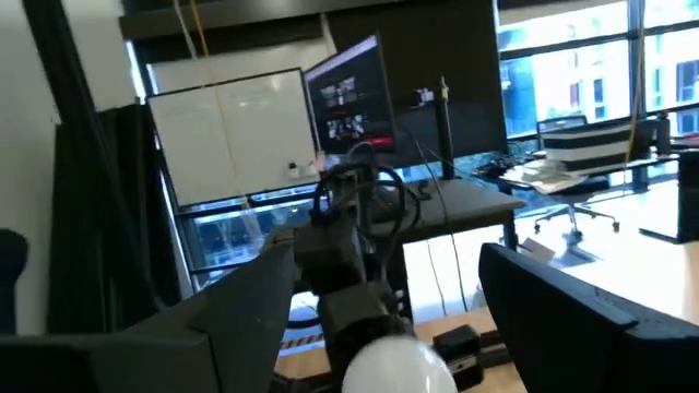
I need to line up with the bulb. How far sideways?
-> right 0.9 cm
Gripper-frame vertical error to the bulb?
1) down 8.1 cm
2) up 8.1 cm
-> 1)
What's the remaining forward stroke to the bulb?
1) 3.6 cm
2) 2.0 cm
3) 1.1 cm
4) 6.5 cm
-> 1)
